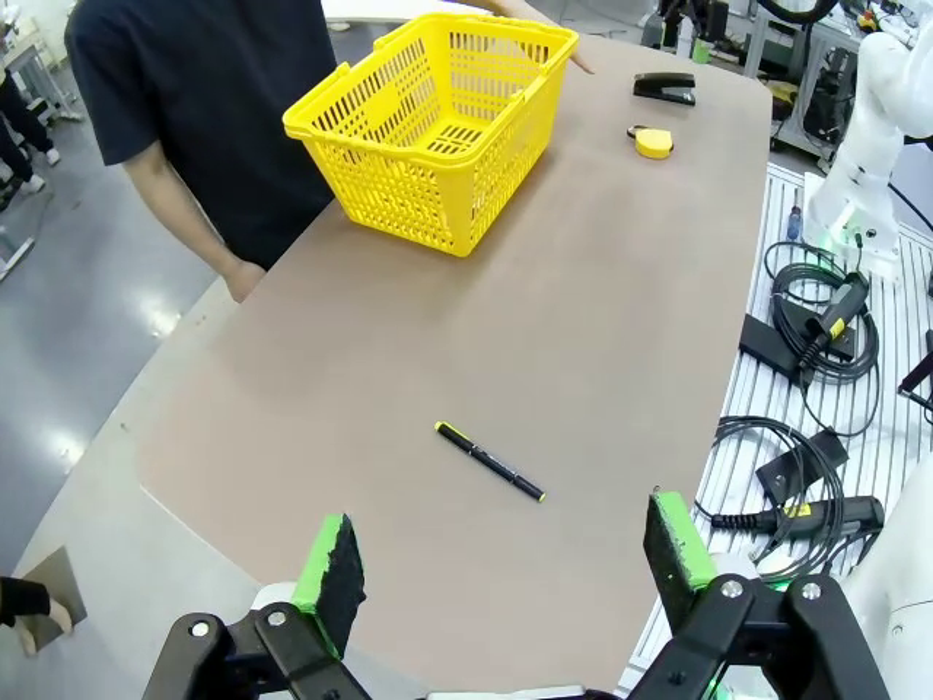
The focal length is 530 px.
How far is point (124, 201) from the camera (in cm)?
240.3
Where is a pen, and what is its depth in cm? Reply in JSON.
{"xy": [492, 461], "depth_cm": 51.5}
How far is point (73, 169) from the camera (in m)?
2.719
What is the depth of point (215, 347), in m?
0.627
